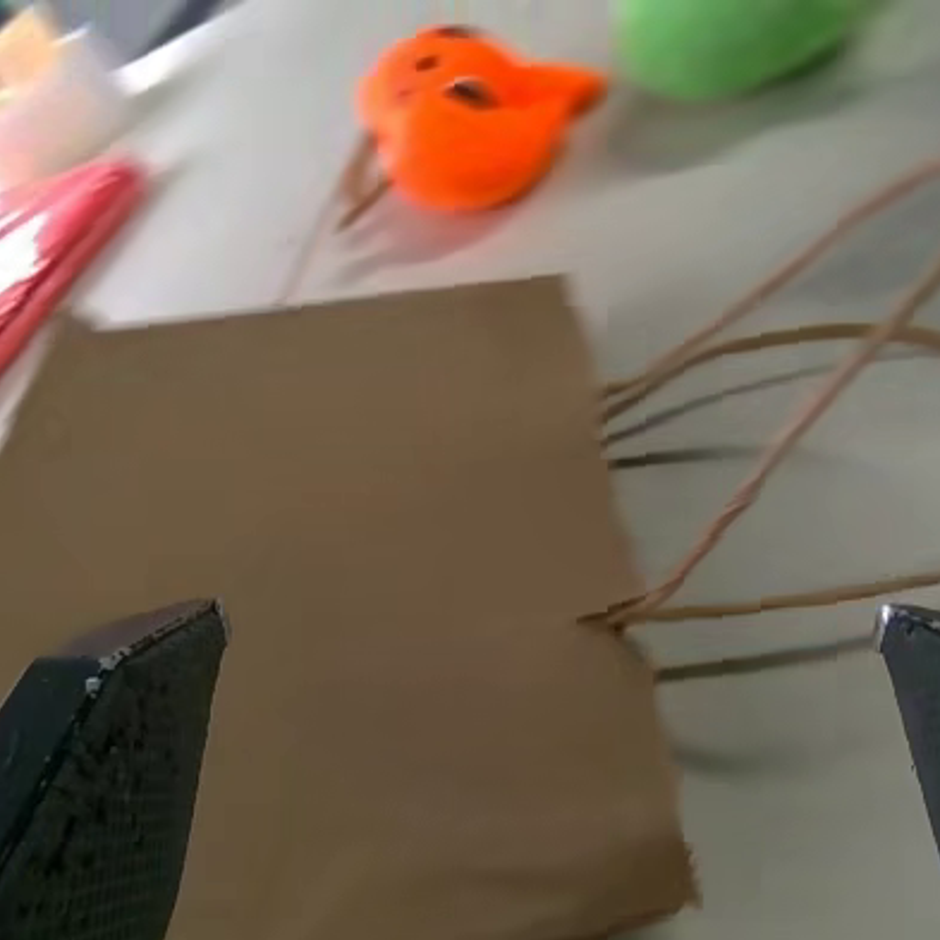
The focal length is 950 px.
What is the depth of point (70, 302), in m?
0.532
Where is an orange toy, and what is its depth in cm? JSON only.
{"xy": [467, 120], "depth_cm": 33.8}
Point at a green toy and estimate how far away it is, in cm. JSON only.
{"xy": [690, 49], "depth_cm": 30.0}
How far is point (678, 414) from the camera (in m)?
0.239
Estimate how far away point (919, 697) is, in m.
0.094
